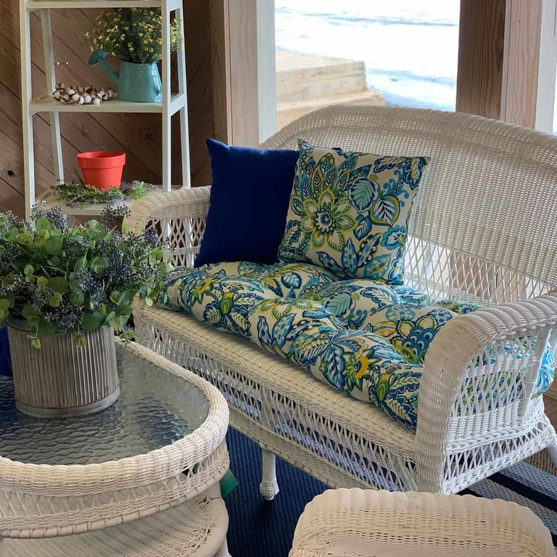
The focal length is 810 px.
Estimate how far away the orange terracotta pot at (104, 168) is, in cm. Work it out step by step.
Endpoints: (77, 162), (125, 162)
Real size ≈ 18.3 cm
Size in pixels = 125 − 77 = 48 px
Distance = focal length × real size ÷ size in pixels = 810 × 18.3 ÷ 48 = 308.8 cm
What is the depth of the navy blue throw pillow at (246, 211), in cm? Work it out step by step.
Endpoints: (213, 139), (201, 266)
Real size ≈ 36.6 cm
Size in pixels = √((213 − 201)² + (266 − 139)²) = 128 px
Distance = focal length × real size ÷ size in pixels = 810 × 36.6 ÷ 128 = 231.6 cm
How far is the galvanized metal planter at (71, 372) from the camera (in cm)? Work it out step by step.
Endpoints: (12, 372), (118, 372)
Real size ≈ 19.8 cm
Size in pixels = 118 − 12 = 106 px
Distance = focal length × real size ÷ size in pixels = 810 × 19.8 ÷ 106 = 151.3 cm
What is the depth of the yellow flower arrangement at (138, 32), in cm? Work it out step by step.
Endpoints: (87, 34), (178, 38)
Real size ≈ 33.4 cm
Size in pixels = √((178 − 87)² + (38 − 34)²) = 91 px
Distance = focal length × real size ÷ size in pixels = 810 × 33.4 ÷ 91 = 297.3 cm
